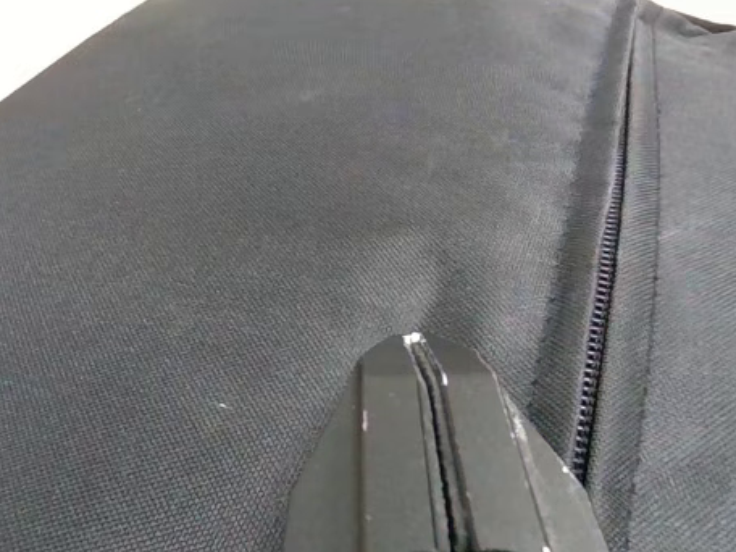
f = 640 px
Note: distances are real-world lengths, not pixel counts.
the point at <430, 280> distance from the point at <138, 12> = 18.8 cm
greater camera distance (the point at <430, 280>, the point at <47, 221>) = the point at <47, 221>
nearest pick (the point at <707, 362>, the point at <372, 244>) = the point at <707, 362>
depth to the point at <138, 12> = 24.1 cm
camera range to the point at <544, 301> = 11.3 cm
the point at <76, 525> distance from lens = 8.6 cm
